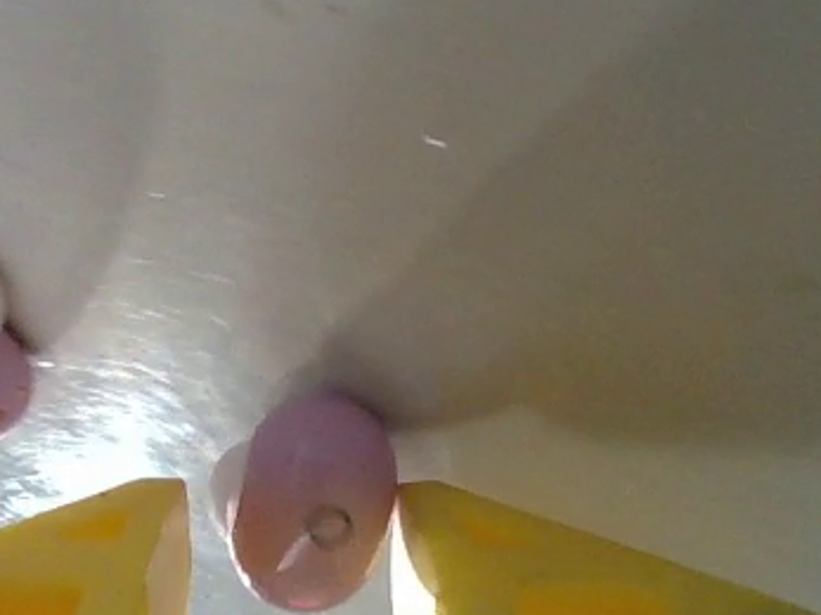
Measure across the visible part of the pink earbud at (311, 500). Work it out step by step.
Actual size ≈ 1.9 cm
Endpoints: (297, 396), (327, 609)
Size in pixels = √((327 − 297)² + (609 − 396)²) = 215 px
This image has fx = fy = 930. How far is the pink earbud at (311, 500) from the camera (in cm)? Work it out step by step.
Distance from the camera = focal length × actual size ÷ size in pixels = 930 × 1.9 ÷ 215 = 8.2 cm
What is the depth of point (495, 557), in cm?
7.3
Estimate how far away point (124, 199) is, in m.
0.093
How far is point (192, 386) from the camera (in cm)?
10.8
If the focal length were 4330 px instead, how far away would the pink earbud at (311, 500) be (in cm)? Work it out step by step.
Distance from the camera = focal length × actual size ÷ size in pixels = 4330 × 1.9 ÷ 215 = 38.3 cm
